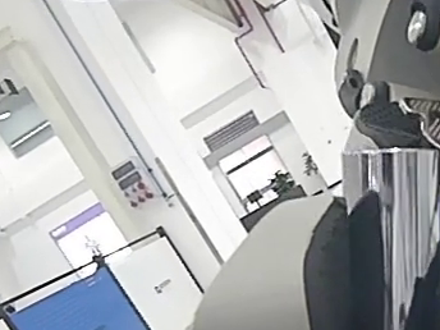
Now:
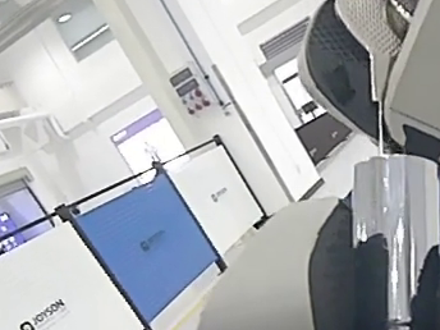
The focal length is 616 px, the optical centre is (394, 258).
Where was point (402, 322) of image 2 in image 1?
moved
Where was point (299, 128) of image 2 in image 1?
[245, 217]
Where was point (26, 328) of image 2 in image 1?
out of view
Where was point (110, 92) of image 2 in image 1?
[50, 188]
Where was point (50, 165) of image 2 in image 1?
out of view
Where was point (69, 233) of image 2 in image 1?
out of view
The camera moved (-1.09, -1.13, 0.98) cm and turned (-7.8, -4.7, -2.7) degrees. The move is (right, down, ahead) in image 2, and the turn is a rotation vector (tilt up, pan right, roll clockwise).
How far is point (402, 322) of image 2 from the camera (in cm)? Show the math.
In image 1: it moved, so can't triangulate
Depth by eye ≈ 11.5 cm
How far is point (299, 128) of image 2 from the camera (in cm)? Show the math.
In image 1: (245, 217)
Lens distortion: small
With the camera's turn undone = (245, 217) rotated by (7.8, 4.7, 2.7) degrees = (299, 127)
Parallax in y = 127 - 128 = -1 px, too small to triangulate
Depth by eye ≈ 782.8 cm
